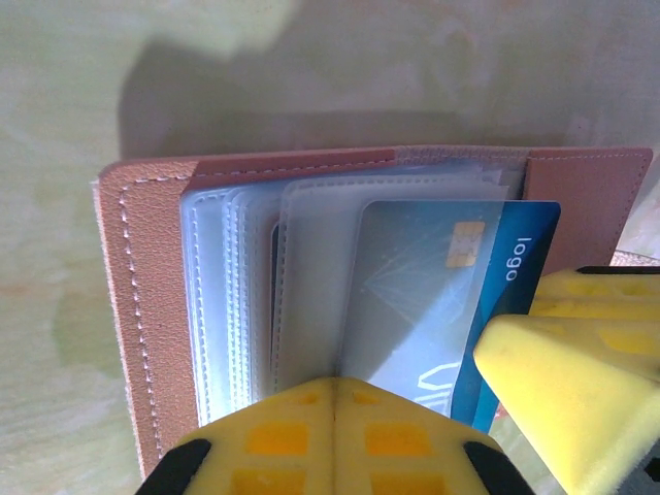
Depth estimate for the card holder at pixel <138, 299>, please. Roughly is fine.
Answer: about 7 cm
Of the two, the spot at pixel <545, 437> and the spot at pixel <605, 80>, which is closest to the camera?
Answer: the spot at pixel <545, 437>
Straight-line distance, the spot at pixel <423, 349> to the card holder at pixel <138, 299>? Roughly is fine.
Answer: about 7 cm
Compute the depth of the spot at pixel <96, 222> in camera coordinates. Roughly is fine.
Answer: about 7 cm
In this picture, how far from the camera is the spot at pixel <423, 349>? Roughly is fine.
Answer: about 10 cm
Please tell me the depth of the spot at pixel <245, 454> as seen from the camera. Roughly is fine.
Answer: about 6 cm
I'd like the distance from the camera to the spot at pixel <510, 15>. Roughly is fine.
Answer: about 10 cm
